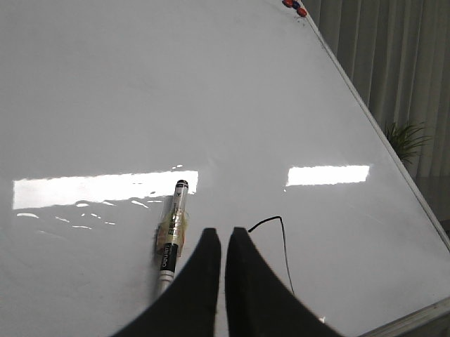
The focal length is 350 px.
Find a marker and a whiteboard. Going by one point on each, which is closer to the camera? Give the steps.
Marker: at (174, 240), depth: about 35.5 cm
Whiteboard: at (130, 97), depth: about 46.4 cm
Compare the depths: 35.5 < 46.4
Answer: marker
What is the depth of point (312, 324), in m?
0.066
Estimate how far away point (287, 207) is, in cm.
49.3
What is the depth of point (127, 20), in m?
0.543
